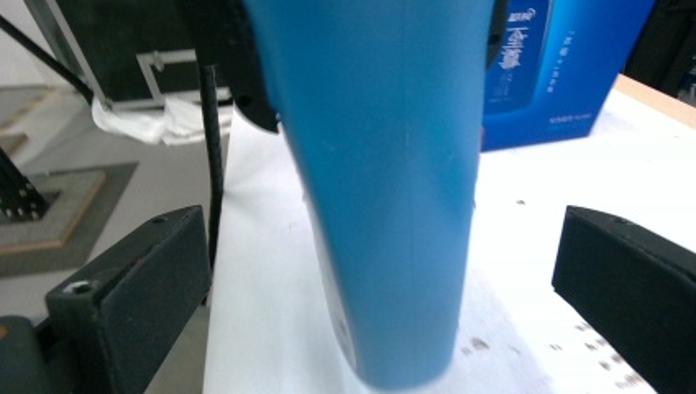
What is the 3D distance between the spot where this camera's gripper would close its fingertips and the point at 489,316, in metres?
0.16

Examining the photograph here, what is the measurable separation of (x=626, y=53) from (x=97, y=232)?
4.723 feet

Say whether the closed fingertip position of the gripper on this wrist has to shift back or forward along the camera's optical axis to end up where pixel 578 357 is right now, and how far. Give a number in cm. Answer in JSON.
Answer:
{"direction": "forward", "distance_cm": 9.2}

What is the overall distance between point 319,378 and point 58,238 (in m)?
1.35

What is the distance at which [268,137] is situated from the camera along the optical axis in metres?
0.41

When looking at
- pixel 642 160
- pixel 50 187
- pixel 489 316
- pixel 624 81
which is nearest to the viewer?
pixel 489 316

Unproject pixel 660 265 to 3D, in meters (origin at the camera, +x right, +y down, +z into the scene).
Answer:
(0.058, 0.013, 0.065)

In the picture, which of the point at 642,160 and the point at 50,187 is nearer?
the point at 642,160

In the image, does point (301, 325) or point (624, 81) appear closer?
point (301, 325)

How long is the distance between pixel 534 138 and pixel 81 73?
7.547ft

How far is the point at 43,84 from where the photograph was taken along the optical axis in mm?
2280

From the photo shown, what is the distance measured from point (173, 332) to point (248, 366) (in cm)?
15.2

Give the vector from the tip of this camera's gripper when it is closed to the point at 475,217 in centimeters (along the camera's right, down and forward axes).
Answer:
(9.8, 1.1, 18.5)

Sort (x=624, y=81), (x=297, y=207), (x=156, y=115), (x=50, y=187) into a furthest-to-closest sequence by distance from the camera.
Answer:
(x=156, y=115) → (x=50, y=187) → (x=624, y=81) → (x=297, y=207)

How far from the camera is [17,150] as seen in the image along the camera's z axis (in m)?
1.64

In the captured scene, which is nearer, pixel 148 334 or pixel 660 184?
pixel 148 334

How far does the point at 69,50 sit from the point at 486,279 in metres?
2.49

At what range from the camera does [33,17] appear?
189.9 centimetres

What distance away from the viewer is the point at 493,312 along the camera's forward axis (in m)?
0.23

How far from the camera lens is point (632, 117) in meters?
0.41

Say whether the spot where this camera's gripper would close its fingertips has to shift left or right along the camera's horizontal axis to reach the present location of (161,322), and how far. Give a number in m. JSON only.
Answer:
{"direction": "left", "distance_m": 0.045}

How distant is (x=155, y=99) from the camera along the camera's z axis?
179.9cm

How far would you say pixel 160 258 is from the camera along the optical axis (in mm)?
70

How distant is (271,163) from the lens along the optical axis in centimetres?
36.8

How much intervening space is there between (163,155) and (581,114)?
1613 mm

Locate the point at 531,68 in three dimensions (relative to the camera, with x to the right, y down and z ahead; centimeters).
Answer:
(16.4, -11.5, 31.6)

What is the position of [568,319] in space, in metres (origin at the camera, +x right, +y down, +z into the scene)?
(0.139, 0.077, 0.222)
